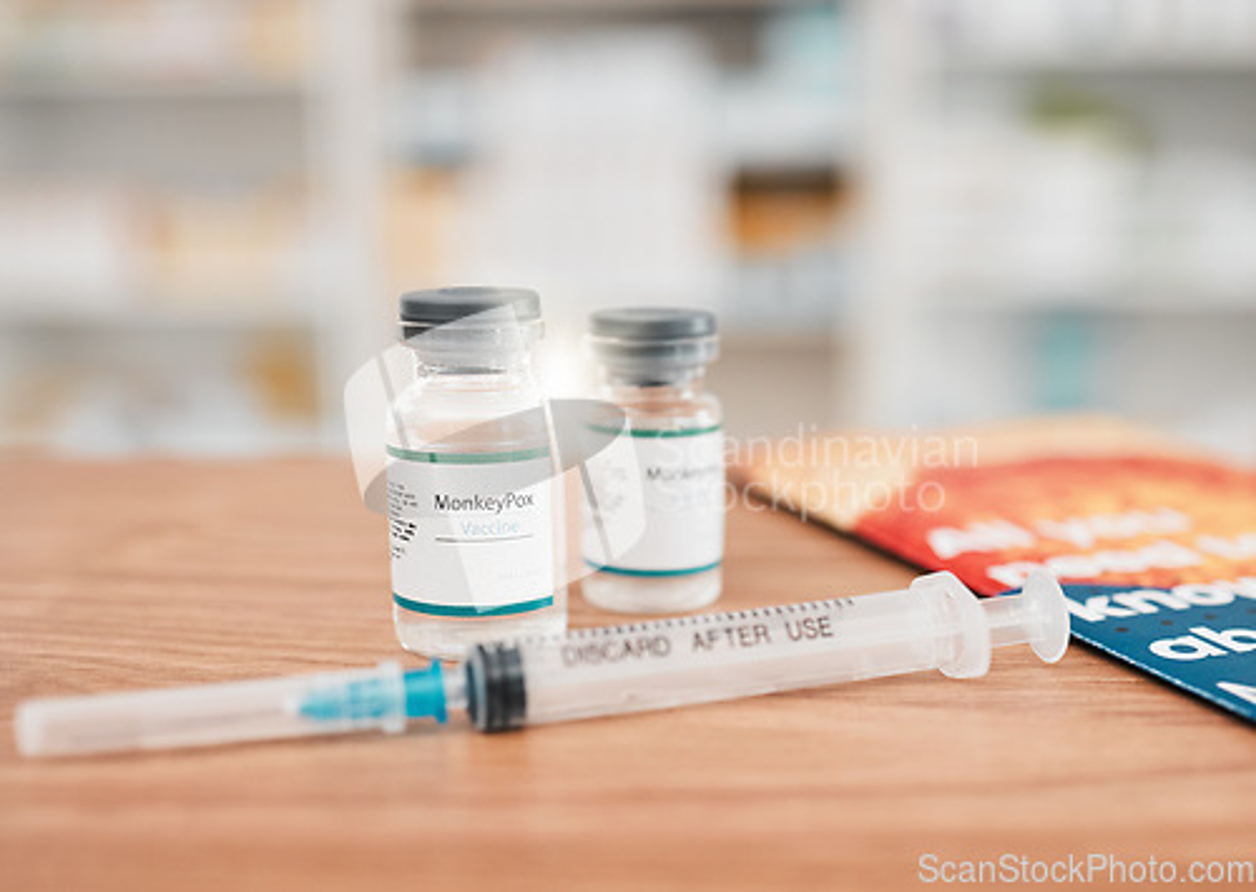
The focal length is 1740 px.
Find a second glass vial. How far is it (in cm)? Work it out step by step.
Position in the image: (656, 466)
Endpoints: (654, 611), (656, 310)
Apparent size = √((656 - 654)² + (611 - 310)²) = 301 px
Physical size ≈ 4.6 cm
Distance = focal length × physical size / apparent size = 1740 × 4.6 / 301 = 26.6 cm
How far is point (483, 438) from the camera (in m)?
0.243
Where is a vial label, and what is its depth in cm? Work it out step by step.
Position in the image: (471, 531)
Endpoints: (390, 446), (546, 606)
Apparent size = √((546 - 390)² + (606 - 446)²) = 223 px
Physical size ≈ 3.1 cm
Distance = focal length × physical size / apparent size = 1740 × 3.1 / 223 = 24.2 cm
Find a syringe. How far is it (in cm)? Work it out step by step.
Position in the image: (584, 672)
Endpoints: (18, 739), (1066, 619)
Apparent size = √((1066 - 18)² + (739 - 619)²) = 1055 px
Physical size ≈ 14.1 cm
Distance = focal length × physical size / apparent size = 1740 × 14.1 / 1055 = 23.3 cm
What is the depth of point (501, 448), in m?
0.241
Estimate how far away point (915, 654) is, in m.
0.242
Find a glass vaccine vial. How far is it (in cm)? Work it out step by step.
Position in the image: (473, 476)
Endpoints: (468, 287), (476, 641)
Apparent size = √((476 - 468)² + (641 - 287)²) = 354 px
Physical size ≈ 4.9 cm
Distance = focal length × physical size / apparent size = 1740 × 4.9 / 354 = 24.1 cm
